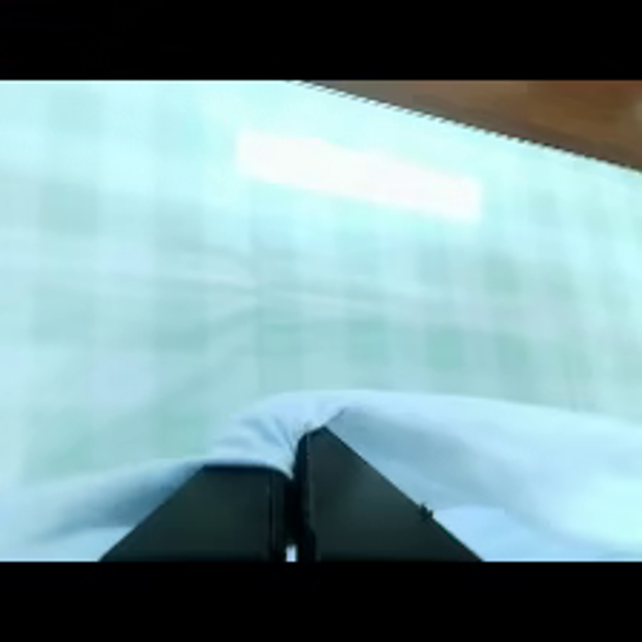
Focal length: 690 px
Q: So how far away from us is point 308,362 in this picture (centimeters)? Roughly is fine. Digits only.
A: 51
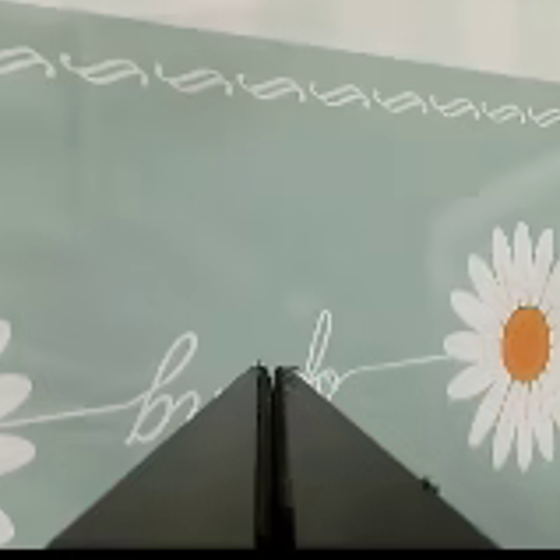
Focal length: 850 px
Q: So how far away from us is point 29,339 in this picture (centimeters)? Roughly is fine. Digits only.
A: 27
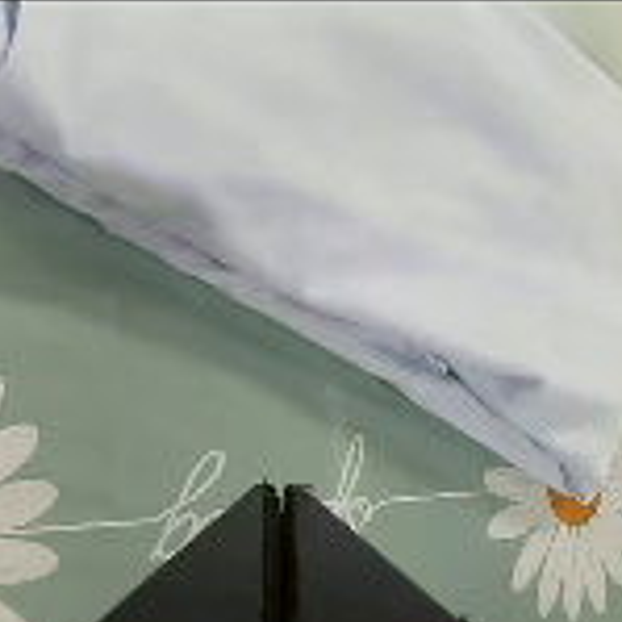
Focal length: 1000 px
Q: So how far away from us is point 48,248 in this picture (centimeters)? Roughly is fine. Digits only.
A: 32
